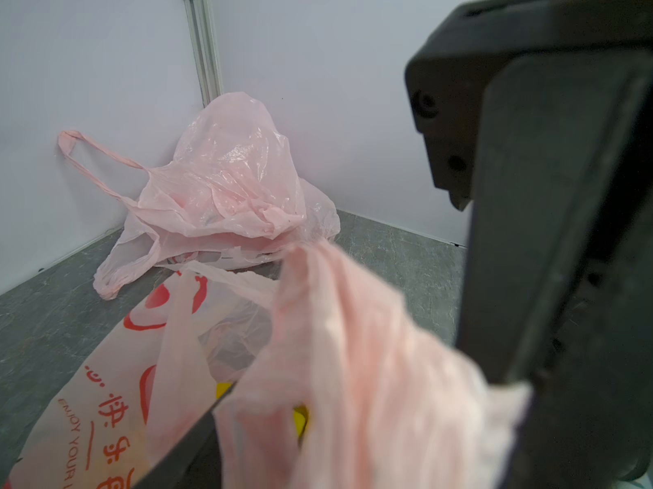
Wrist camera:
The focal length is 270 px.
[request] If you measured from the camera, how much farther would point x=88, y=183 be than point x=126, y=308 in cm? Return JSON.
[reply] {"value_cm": 9.7}
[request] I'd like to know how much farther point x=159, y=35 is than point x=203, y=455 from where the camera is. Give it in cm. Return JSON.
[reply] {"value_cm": 49.0}
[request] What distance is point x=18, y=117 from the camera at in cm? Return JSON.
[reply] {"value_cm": 41.5}
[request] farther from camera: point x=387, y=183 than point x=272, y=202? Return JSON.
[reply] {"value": true}
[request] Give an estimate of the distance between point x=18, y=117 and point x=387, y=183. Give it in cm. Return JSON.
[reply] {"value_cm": 62.7}
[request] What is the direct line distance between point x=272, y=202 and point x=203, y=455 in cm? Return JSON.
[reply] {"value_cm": 49.5}
